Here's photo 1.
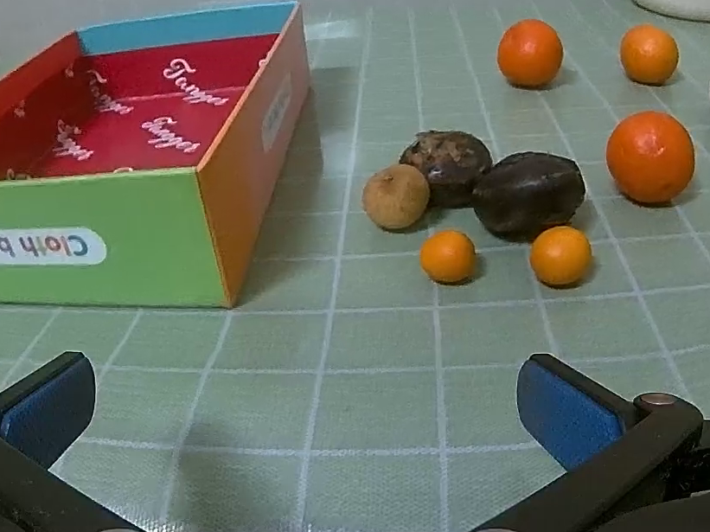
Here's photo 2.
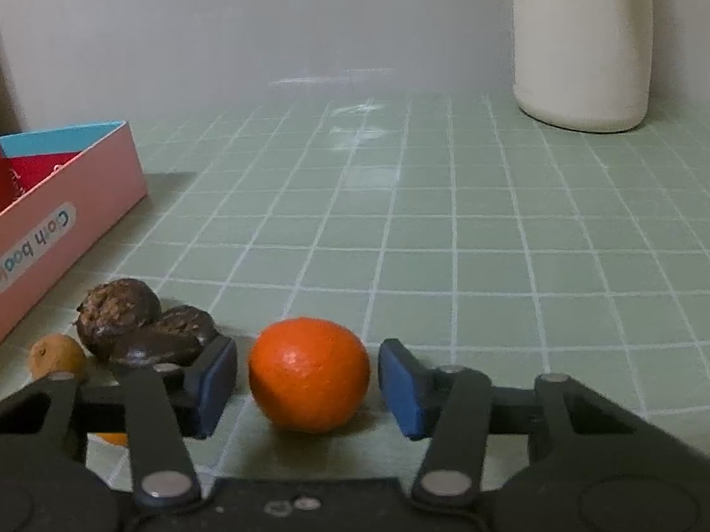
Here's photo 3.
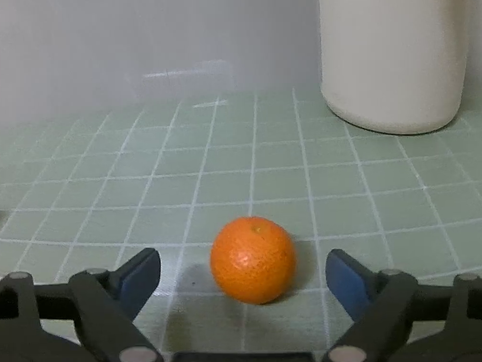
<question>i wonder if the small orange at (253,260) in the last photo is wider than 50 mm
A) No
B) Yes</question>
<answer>A</answer>
